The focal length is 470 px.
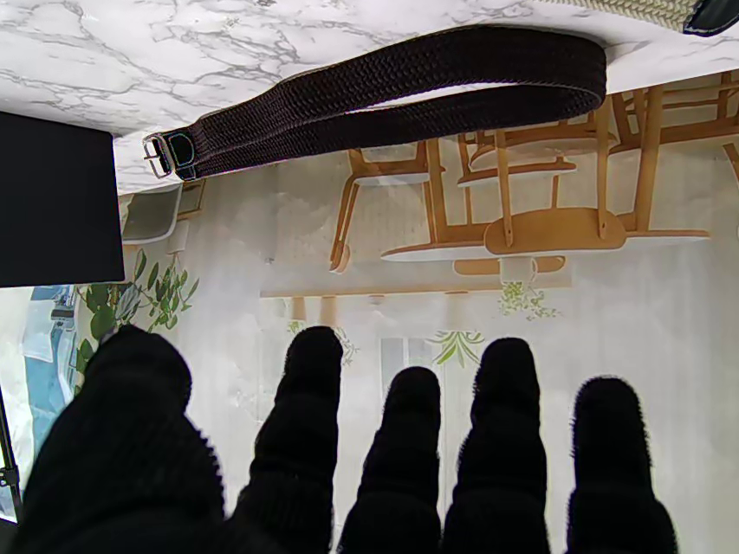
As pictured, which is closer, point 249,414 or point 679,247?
point 679,247

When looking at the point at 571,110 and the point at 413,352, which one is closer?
the point at 571,110

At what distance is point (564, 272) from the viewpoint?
632 mm

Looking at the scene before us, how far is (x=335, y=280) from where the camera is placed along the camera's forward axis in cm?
75.4

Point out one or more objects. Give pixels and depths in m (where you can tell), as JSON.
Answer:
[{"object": "box", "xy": [2, 195], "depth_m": 0.404}, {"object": "dark belt", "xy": [389, 100]}]

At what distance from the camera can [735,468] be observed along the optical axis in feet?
1.767

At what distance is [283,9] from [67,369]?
1131 millimetres

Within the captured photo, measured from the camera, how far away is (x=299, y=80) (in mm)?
360

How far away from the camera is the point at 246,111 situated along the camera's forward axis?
41.2cm

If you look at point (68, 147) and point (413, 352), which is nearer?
point (68, 147)

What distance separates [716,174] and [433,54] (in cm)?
47.1

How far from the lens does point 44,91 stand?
36.4 centimetres

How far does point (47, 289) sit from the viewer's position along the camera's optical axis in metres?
1.186

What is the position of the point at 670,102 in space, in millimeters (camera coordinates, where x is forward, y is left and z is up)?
(598, -378, 218)

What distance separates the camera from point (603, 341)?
1.982ft

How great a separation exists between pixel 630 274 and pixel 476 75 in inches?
16.65

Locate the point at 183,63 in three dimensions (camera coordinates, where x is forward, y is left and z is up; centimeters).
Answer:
(33.0, 12.6, 14.4)

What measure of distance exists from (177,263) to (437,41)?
75.8 centimetres
